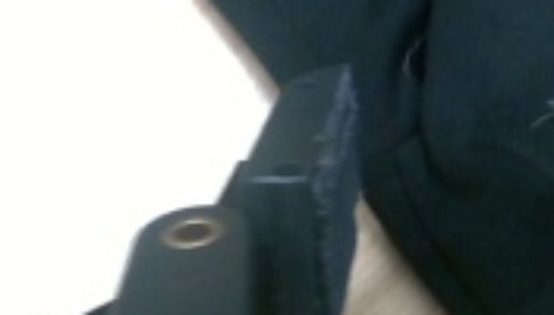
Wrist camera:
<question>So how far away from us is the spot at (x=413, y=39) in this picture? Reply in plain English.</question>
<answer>The spot at (x=413, y=39) lies at roughly 142 millimetres from the camera.</answer>
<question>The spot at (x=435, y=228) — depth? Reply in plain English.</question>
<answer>The camera depth at the spot at (x=435, y=228) is 124 millimetres.</answer>
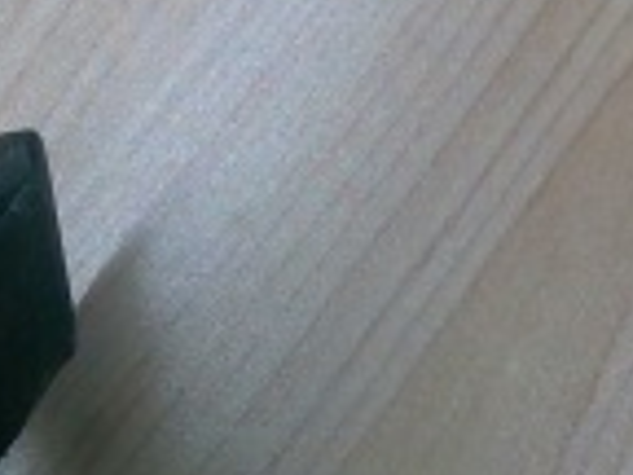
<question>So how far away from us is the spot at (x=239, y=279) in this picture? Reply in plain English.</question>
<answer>The spot at (x=239, y=279) lies at roughly 103 millimetres from the camera.</answer>
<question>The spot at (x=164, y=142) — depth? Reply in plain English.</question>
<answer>The camera depth at the spot at (x=164, y=142) is 109 millimetres.</answer>
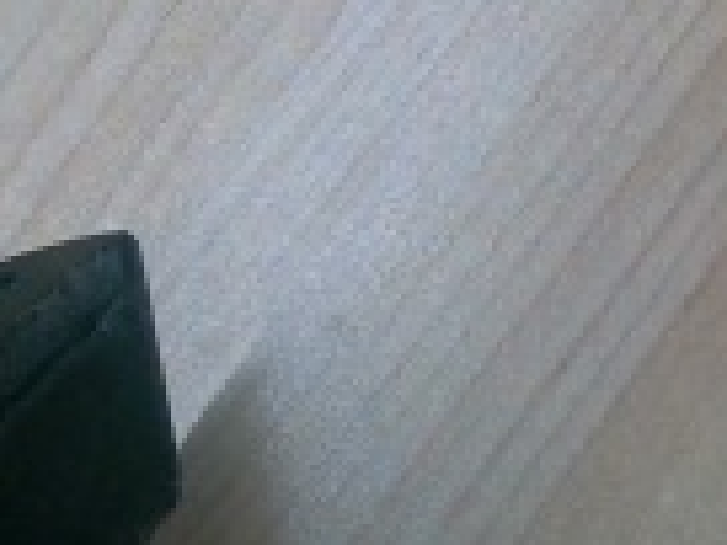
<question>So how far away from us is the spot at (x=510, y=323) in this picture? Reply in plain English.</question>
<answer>The spot at (x=510, y=323) lies at roughly 103 millimetres from the camera.</answer>
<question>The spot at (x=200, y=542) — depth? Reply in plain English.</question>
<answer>The camera depth at the spot at (x=200, y=542) is 102 millimetres.</answer>
